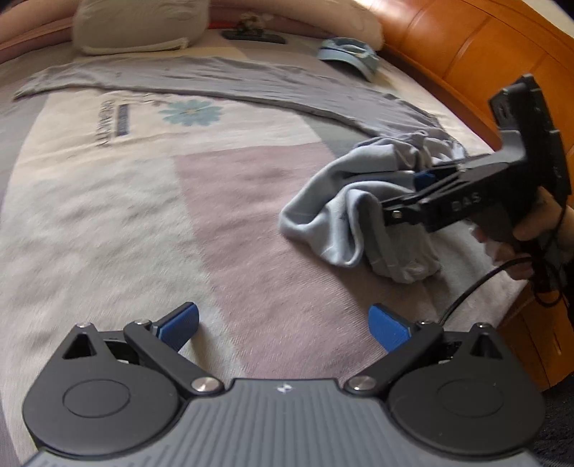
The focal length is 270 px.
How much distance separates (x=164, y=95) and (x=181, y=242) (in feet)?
0.771

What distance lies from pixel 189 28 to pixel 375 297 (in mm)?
556

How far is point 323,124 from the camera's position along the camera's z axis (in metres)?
0.326

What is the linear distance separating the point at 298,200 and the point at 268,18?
772mm

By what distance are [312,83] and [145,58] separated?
0.303 m

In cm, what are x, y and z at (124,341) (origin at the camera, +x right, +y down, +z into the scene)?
(-5.9, 3.7, 8.1)

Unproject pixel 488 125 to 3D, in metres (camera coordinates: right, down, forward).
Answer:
(0.668, -0.380, 0.616)

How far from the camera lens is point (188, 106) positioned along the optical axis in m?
0.277

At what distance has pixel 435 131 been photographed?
0.436 m

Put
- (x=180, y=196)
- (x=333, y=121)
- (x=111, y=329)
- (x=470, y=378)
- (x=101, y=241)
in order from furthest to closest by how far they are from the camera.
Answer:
1. (x=333, y=121)
2. (x=180, y=196)
3. (x=101, y=241)
4. (x=111, y=329)
5. (x=470, y=378)

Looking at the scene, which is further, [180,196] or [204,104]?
[204,104]

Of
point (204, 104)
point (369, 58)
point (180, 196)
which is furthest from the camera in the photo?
point (369, 58)

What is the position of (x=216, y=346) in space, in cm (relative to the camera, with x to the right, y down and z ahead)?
(-3.9, 6.0, 14.2)

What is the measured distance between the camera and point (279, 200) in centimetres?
22.2

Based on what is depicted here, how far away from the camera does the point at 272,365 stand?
14.6 cm

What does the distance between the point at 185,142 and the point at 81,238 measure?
0.138m

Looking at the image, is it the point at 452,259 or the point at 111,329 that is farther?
the point at 452,259

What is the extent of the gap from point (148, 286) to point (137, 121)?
0.198 meters

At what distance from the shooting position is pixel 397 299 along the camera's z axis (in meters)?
0.197

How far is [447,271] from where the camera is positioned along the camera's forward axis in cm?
23.6

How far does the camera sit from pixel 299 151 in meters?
0.275

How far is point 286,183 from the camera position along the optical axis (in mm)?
237
